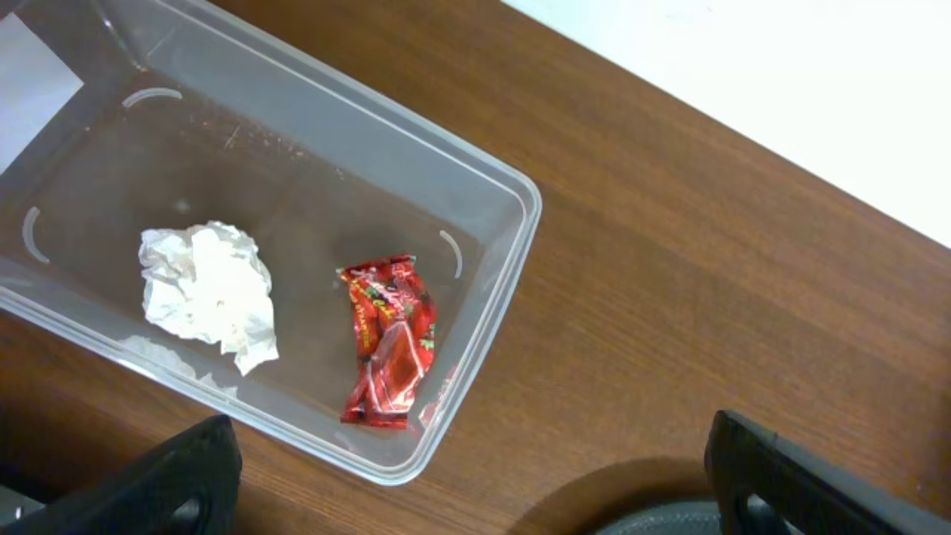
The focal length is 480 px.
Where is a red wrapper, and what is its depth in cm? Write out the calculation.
Location: (394, 309)
Edge pixels: (388, 259), (388, 427)
Apparent span = 427 − 259 = 168 px
Actual span ≈ 10.9 cm
Distance from the camera = focal length × actual span ÷ apparent span = 480 × 10.9 ÷ 168 = 31.1 cm
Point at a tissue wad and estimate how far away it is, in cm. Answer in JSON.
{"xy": [205, 275], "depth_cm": 28.2}
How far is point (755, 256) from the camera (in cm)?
43.0
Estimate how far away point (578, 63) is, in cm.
44.2
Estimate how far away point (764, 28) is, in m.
0.367
